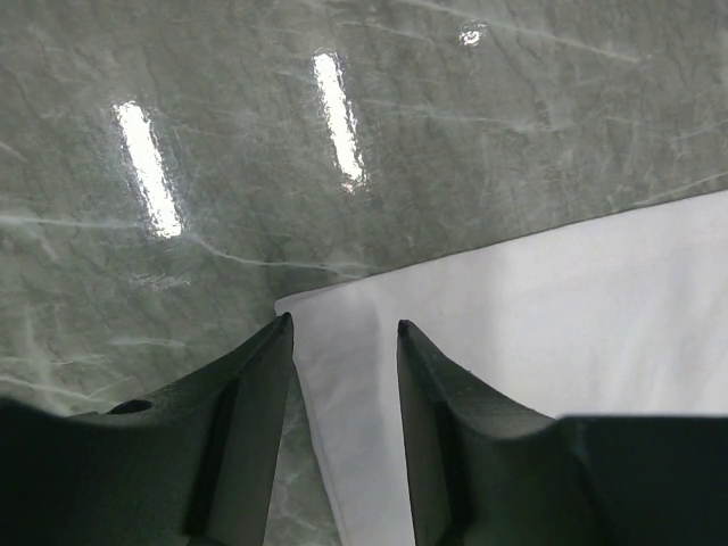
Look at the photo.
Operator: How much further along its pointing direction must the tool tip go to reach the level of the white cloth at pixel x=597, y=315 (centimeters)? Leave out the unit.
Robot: 3.7
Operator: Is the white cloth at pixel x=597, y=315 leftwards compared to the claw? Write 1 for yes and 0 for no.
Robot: 0
